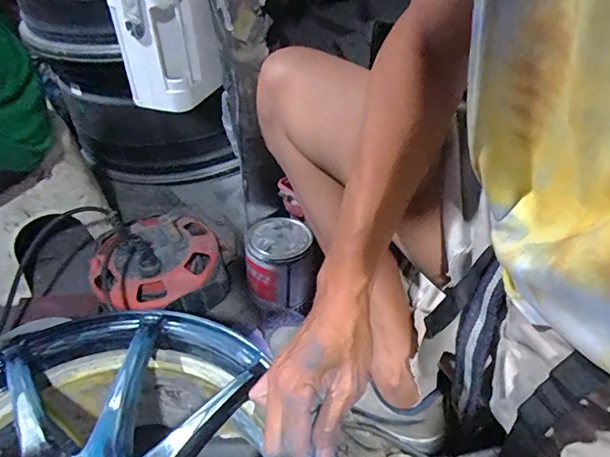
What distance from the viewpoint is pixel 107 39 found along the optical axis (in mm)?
776

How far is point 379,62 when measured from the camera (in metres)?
0.40

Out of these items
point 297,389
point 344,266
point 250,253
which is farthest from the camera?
point 250,253

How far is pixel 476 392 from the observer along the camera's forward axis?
1.405ft

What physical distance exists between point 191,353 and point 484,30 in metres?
0.40

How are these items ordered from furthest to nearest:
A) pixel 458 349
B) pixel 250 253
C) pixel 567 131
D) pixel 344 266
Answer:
1. pixel 250 253
2. pixel 458 349
3. pixel 344 266
4. pixel 567 131

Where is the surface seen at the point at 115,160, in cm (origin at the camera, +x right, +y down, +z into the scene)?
(-40.1, -14.4, 97.3)

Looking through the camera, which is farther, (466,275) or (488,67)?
(466,275)

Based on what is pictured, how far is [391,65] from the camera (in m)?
0.39

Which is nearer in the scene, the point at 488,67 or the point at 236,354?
the point at 488,67

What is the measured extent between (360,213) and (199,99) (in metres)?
0.38

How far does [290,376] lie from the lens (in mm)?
355

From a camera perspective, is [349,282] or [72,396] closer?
[349,282]

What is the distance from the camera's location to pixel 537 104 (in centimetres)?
29.8

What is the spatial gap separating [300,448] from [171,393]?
25.9 cm

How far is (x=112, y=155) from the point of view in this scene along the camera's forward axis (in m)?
0.97

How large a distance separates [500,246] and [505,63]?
133mm

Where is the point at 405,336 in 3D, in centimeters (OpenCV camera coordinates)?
(12.5, 13.4, 57.0)

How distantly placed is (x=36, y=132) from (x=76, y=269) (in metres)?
0.27

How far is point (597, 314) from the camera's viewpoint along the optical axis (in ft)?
0.81

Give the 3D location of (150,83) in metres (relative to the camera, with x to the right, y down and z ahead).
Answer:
(-0.205, -0.193, 0.612)

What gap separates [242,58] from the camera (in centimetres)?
64.1

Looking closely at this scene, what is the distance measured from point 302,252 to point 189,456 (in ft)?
1.12
